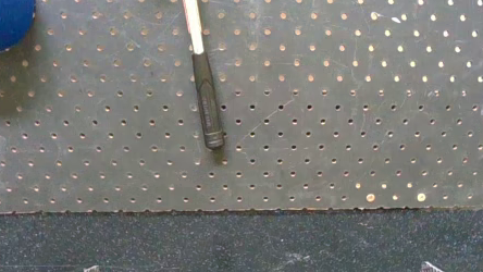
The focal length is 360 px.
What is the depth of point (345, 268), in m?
0.294
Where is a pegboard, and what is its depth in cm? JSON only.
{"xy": [410, 73], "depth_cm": 31.1}
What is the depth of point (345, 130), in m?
0.327
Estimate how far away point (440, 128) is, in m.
0.330
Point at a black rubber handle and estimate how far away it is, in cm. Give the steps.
Pixel: (212, 127)
Endpoints: (200, 54), (215, 148)
Apparent size = √((215 - 200)² + (148 - 54)²) = 95 px
True size ≈ 8.2 cm
Distance from the camera = focal length × true size / apparent size = 360 × 8.2 / 95 = 31.1 cm
